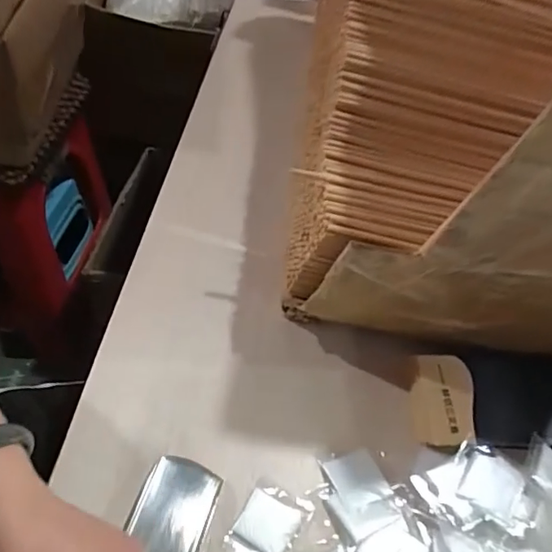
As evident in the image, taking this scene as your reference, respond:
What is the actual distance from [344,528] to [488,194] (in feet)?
0.831

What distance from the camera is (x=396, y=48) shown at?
0.506 metres

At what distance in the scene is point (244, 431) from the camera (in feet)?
1.412

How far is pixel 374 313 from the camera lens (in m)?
0.451

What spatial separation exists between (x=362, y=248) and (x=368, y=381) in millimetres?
143

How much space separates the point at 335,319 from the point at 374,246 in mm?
105

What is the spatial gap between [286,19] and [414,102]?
39.8cm

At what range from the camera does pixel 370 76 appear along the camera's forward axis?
1.590 ft

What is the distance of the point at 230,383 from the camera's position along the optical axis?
45.2 centimetres

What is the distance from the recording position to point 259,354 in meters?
0.473

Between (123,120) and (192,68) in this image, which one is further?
(123,120)

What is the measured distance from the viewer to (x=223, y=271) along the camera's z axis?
51.5 centimetres

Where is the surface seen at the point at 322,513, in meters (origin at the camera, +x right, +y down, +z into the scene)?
(0.034, 0.182, 0.401)

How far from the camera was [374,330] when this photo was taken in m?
0.477

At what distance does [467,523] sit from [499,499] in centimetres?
3.0

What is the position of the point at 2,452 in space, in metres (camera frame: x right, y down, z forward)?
(-0.160, 0.103, 0.279)

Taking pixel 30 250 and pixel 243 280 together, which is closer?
pixel 243 280

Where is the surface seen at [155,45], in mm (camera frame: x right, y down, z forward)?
(-209, -385, 896)

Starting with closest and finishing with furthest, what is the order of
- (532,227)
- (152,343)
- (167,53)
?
(532,227), (152,343), (167,53)

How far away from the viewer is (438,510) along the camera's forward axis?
0.400 m

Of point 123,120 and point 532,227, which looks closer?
point 532,227

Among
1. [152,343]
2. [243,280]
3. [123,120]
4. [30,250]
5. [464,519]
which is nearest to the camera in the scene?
[464,519]

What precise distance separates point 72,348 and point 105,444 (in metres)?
0.573
